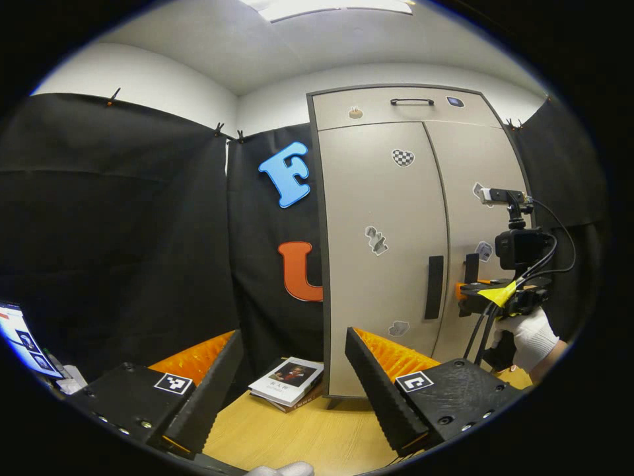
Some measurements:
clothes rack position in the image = No clothes rack visible
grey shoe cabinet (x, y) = (379, 198)
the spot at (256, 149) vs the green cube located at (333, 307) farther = Not in view
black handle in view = Yes
